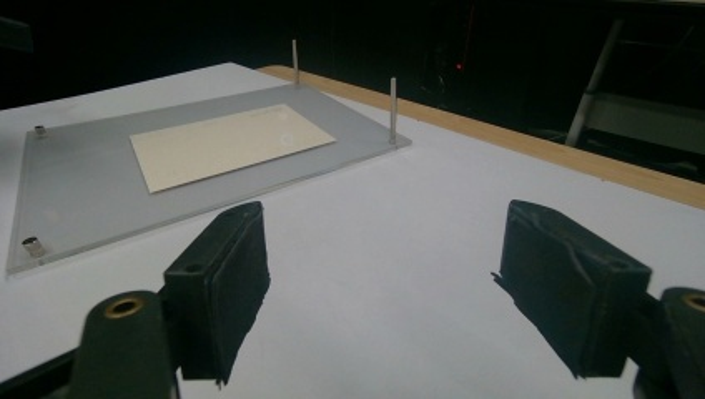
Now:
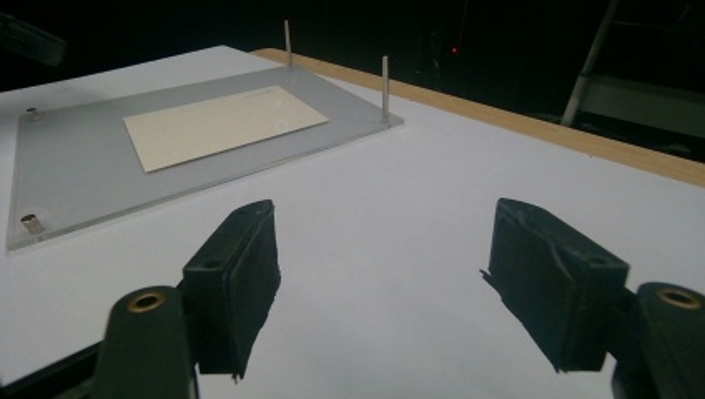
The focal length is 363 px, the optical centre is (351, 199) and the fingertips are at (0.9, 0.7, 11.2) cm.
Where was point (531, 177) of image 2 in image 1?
[540, 200]
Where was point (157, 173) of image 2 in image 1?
[162, 194]
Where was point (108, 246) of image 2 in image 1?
[110, 271]
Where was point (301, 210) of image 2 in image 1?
[307, 232]
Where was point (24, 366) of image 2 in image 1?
out of view
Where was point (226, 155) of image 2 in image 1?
[233, 175]
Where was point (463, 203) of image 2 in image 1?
[470, 224]
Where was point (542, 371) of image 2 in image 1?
out of view
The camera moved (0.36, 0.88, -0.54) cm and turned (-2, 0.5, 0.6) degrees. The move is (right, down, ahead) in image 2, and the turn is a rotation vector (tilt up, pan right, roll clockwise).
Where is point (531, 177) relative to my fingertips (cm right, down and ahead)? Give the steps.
Match in image 1: (540, 200)
Lens distortion: small
Corrected for the turn = (540, 200) rotated by (2, -0.5, -0.6) degrees = (536, 185)
Disparity in y = 185 - 177 = 8 px, too small to triangulate
Depth ~ 30.9 cm
Right of the camera = (x - centre x) * depth / focal length = (531 - 351) * 30.9 / 363 = 15.3 cm
Down from the camera = (y - centre y) * depth / focal length = (177 - 199) * 30.9 / 363 = -1.9 cm
Offset = (right, down, depth) - fingertips = (15.3, -1.9, 30.9) - (0.9, 0.7, 11.2) = (14.4, -2.6, 19.7) cm
Between the fingers? no
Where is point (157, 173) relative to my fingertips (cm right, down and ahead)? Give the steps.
Match in image 1: (162, 194)
Lens distortion: small
Corrected for the turn = (162, 194) rotated by (2, -0.5, -0.6) degrees = (158, 183)
Disparity in y = 183 - 173 = 10 px
Pixels from centre = 183 - 199 = -16 px
Depth = (focal length * move down - pixels from centre * move ahead) / disparity = (363 * 0.88 - (-16) * (-0.54)) / 10 = (319.44 - 8.64) / 10 = 310.8 / 10 = 31.1 cm
Right of the camera ~ -16.9 cm
Down from the camera ~ -2.2 cm
Offset = (right, down, depth) - fingertips = (-16.9, -2.2, 31.1) - (0.9, 0.7, 11.2) = (-17.8, -2.9, 19.9) cm
Between the fingers? no
